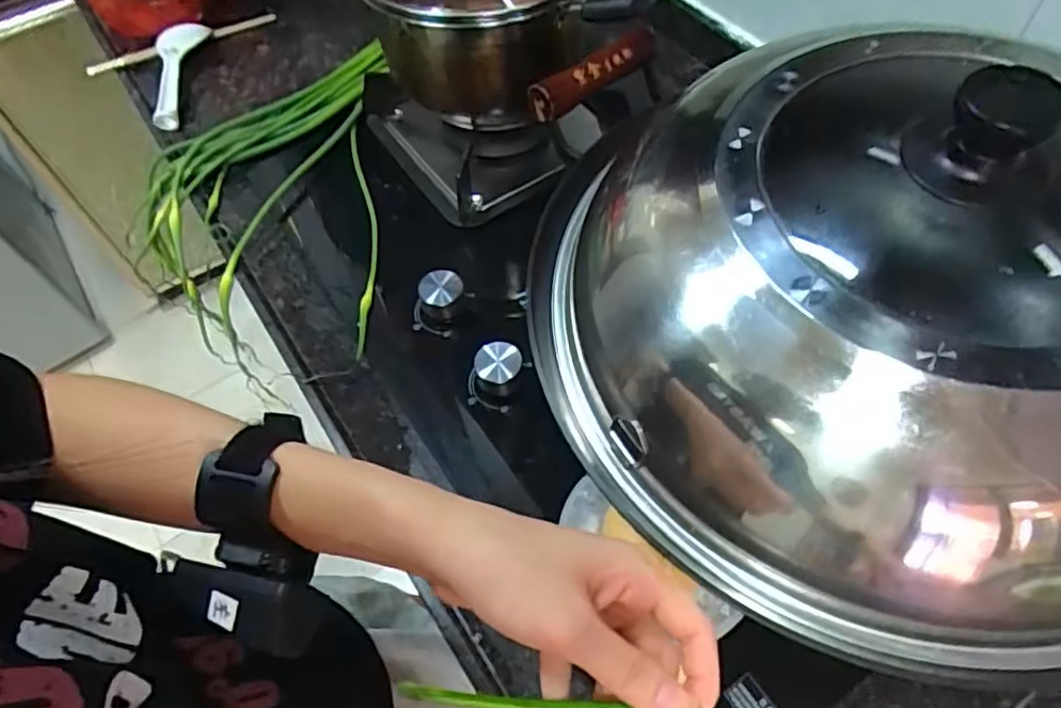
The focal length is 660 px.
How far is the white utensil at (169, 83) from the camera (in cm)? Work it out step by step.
Opposite edges: (194, 22), (156, 128)
True span: about 12.8 cm
Apparent span = sqrt((194 - 156)^2 + (128 - 22)^2) = 113 px
Distance from the camera = focal length * true span / apparent span = 660 * 12.8 / 113 = 74.8 cm
